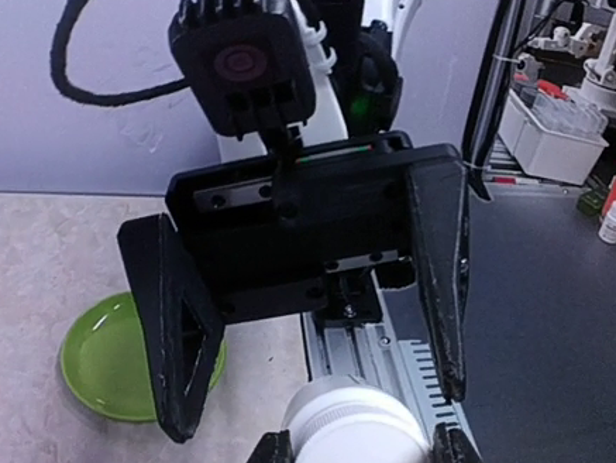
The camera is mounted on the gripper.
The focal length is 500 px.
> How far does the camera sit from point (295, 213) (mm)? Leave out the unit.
183
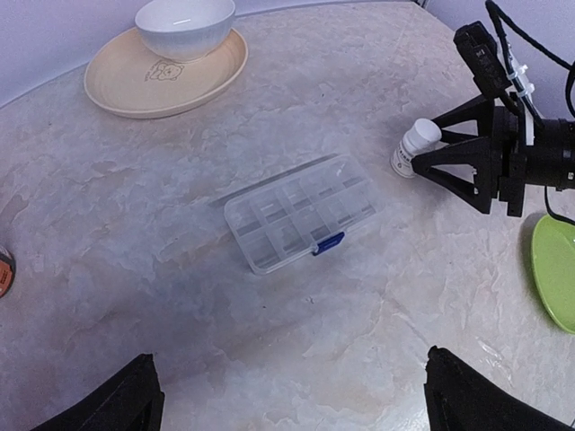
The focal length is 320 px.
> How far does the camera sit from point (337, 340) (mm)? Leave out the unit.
228
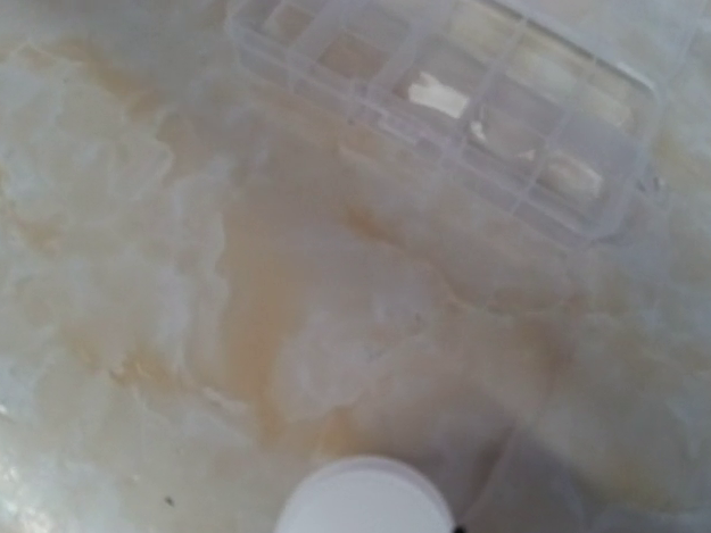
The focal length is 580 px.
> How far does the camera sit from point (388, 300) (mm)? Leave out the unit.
157
